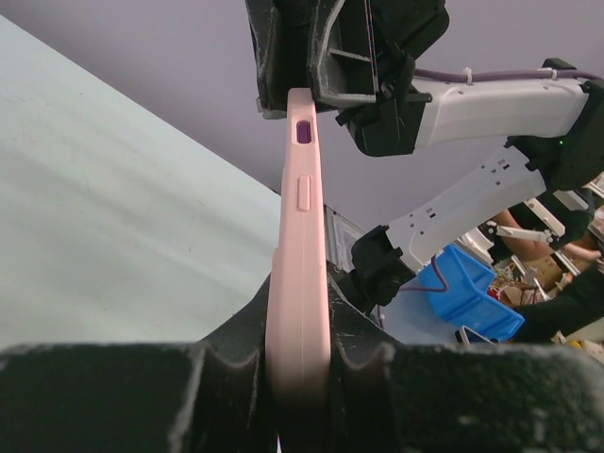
<question>Depth difference? pixel (58, 211) vs. pixel (394, 17). Use millimeters.</question>
<answer>The front-to-back separation from pixel (394, 17) back to pixel (58, 211) is 99 mm.</answer>
<question>If you stretched a string from pixel (456, 255) straight to pixel (387, 150), how long would it be (millimeters)?</question>
<answer>The actual distance between pixel (456, 255) and pixel (387, 150) is close to 582 mm.</answer>
<question>How distant is pixel (394, 17) from pixel (427, 122) (millimeters)?</question>
<answer>Going straight from pixel (427, 122) to pixel (394, 17) covers 99 mm.</answer>
<question>Please determine whether pixel (426, 314) is closer to the camera than pixel (387, 150).</question>
<answer>no</answer>
<question>From the camera, how far is pixel (456, 255) (millimeters)?</question>
<answer>Pixel (456, 255) sits 841 mm from the camera.</answer>
